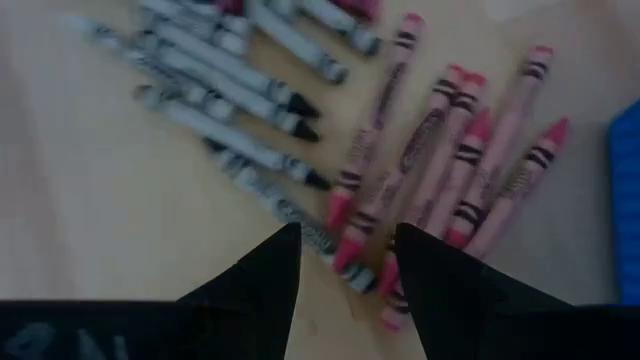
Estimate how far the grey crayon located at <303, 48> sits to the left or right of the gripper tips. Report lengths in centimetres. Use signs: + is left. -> +1.8
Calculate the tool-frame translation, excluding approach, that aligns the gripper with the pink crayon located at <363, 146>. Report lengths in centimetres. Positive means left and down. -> -0.6, -2.5
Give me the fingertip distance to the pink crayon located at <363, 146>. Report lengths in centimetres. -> 3.9
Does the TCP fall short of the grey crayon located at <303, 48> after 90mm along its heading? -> no
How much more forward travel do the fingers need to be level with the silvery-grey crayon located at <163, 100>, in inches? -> 1.7
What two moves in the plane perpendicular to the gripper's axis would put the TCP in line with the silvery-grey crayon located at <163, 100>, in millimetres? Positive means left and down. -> +78, -41
